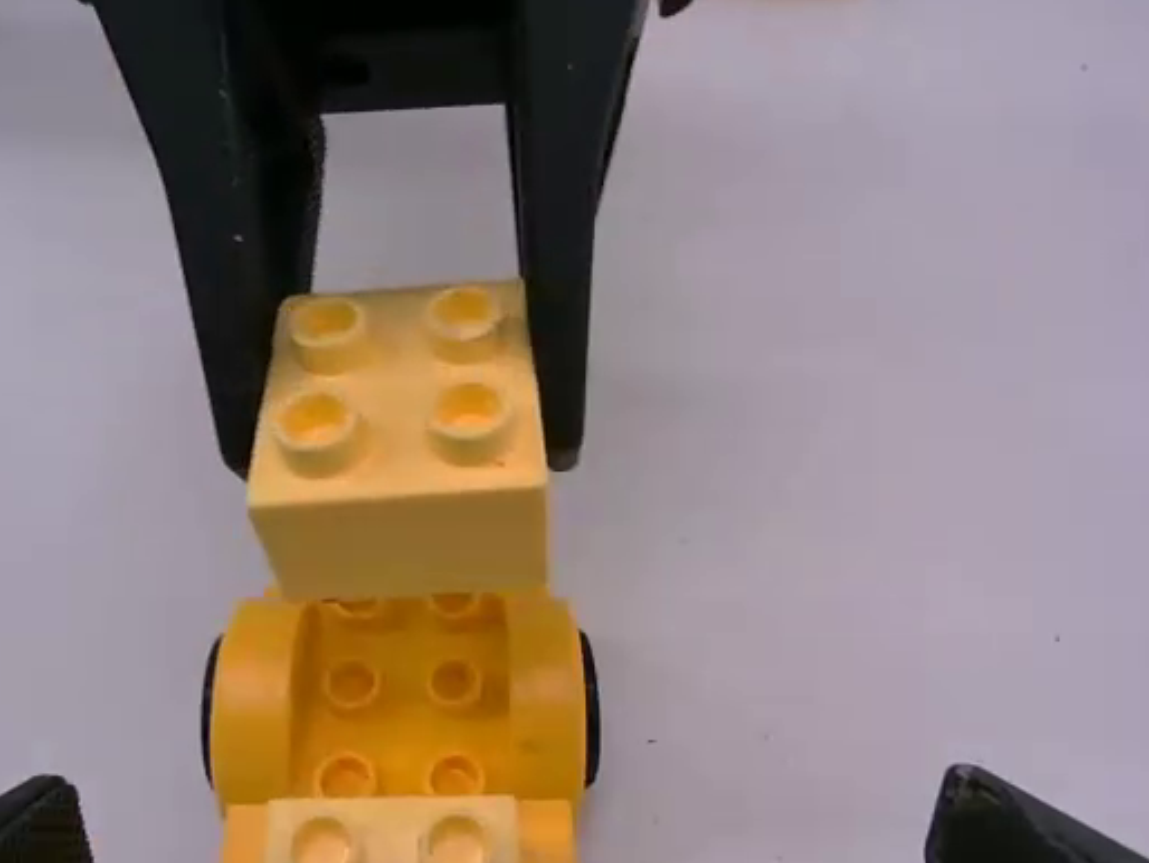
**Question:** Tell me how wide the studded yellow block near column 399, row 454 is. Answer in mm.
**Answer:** 31 millimetres

